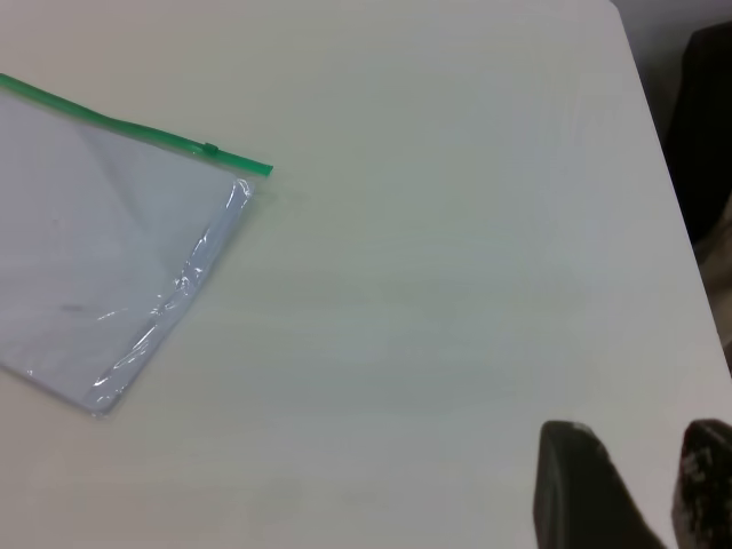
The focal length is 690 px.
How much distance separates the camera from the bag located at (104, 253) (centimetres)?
56.3
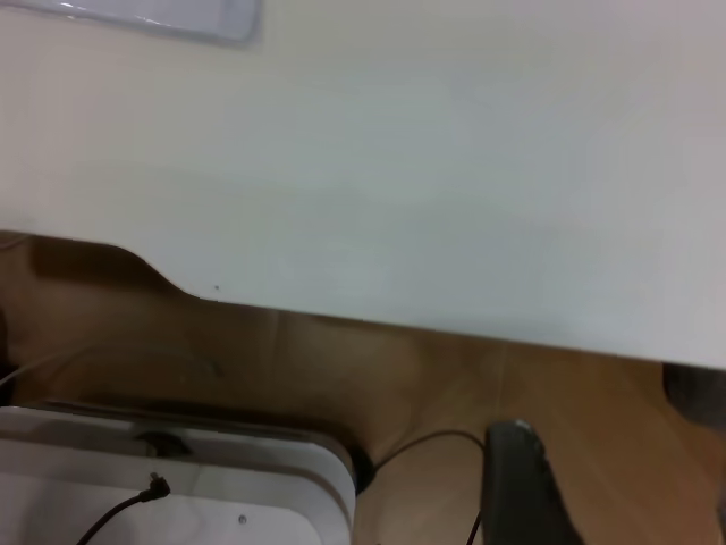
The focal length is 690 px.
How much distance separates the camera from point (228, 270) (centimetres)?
41.4
